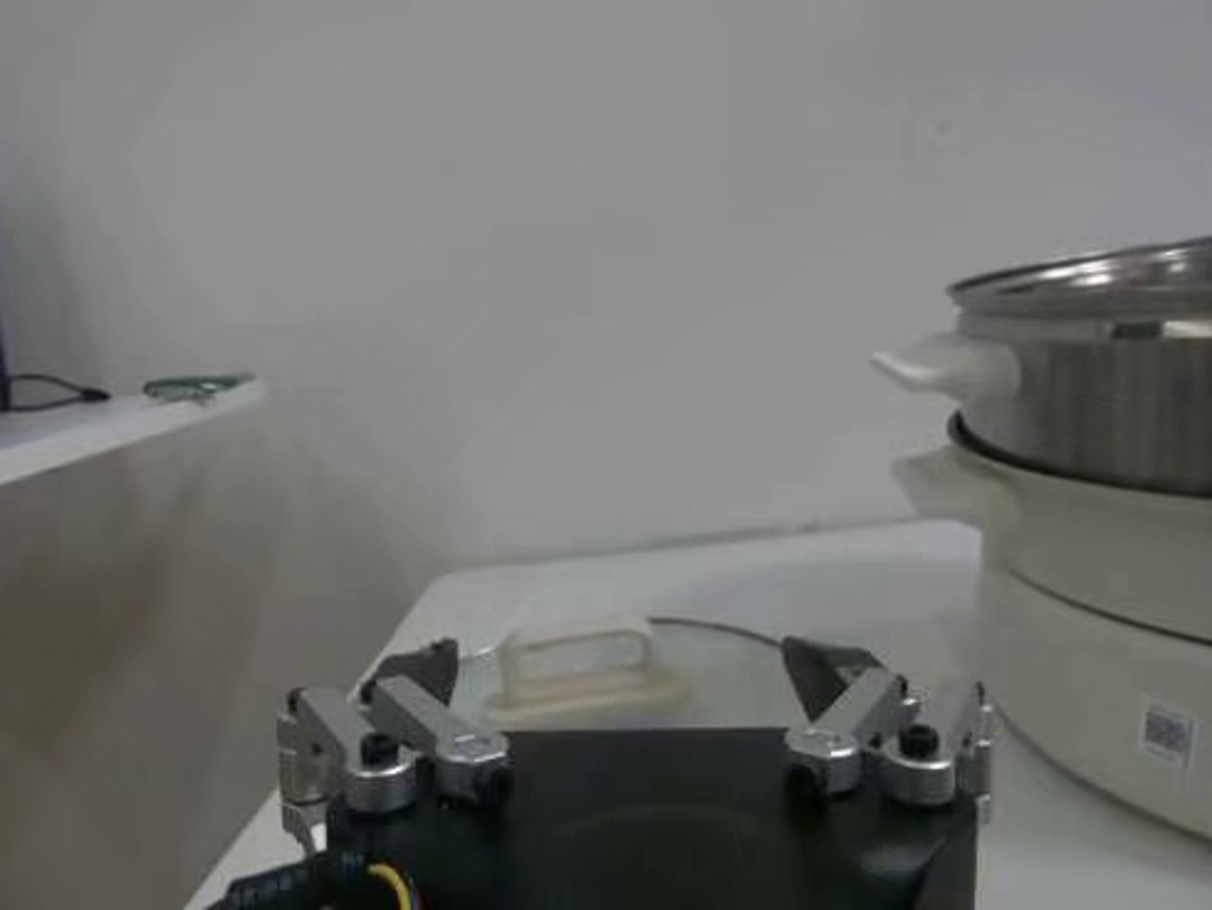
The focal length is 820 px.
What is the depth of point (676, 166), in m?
0.682
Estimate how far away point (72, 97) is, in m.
0.740
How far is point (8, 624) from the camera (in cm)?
87.9
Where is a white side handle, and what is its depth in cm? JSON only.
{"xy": [955, 364], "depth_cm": 35.0}
